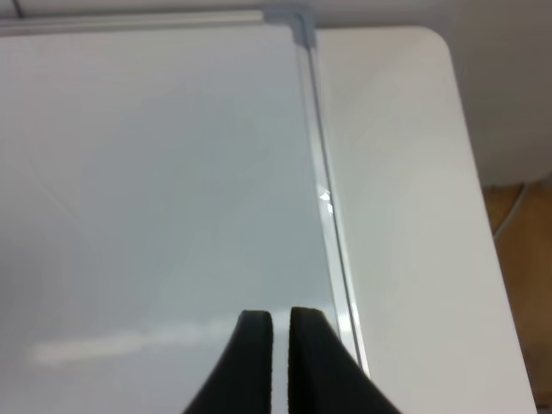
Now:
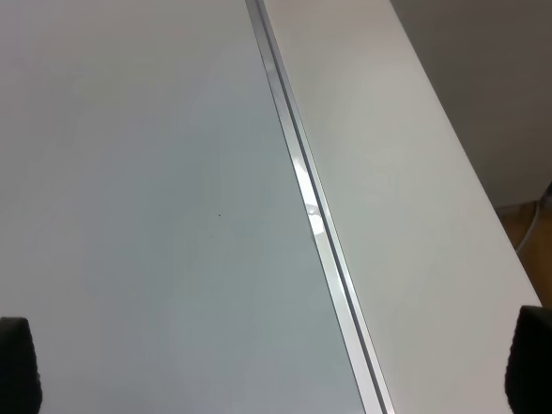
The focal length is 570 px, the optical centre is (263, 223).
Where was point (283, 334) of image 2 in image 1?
out of view
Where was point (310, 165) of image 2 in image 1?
[357, 333]
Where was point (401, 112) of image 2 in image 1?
[457, 259]
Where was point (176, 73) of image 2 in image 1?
[213, 186]
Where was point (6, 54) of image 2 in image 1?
[17, 146]
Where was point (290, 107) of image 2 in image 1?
[339, 247]
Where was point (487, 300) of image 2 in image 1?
out of view
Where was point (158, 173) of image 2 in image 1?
[195, 336]
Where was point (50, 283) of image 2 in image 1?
out of view
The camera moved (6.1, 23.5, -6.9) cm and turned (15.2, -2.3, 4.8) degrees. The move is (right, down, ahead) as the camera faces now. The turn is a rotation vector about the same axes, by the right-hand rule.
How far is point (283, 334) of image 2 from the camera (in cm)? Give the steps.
Same point in image 1: out of view, so can't triangulate
Depth ≈ 37.5 cm
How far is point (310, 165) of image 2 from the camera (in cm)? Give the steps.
Same point in image 1: (357, 333)
Lens distortion: small
Corrected for the turn = (357, 333) rotated by (-15.2, 2.3, -4.8) degrees = (407, 493)
Disparity in y = 493 − 165 = 328 px
Pixels from centre = 493 − 223 = 270 px
Depth = (focal length × move down − pixels from centre × move ahead) / disparity = (570 × 23.5 − 270 × (-6.9)) / 328 = (13395 − (-1863)) / 328 = 15258 / 328 = 46.5 cm
